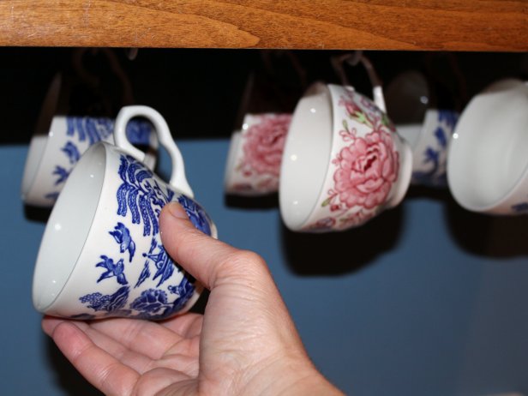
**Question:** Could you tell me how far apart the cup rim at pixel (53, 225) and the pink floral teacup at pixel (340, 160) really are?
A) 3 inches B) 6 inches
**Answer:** B

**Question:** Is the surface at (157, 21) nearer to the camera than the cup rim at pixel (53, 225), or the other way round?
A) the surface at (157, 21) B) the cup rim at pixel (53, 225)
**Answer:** A

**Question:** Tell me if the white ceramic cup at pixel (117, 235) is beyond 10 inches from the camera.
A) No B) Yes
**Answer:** B

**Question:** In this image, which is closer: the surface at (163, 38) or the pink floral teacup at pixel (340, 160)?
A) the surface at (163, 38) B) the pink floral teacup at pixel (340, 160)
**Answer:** A

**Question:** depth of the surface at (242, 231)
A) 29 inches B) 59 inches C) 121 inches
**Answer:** A

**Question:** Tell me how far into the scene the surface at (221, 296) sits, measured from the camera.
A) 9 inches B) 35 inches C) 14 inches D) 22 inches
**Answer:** D

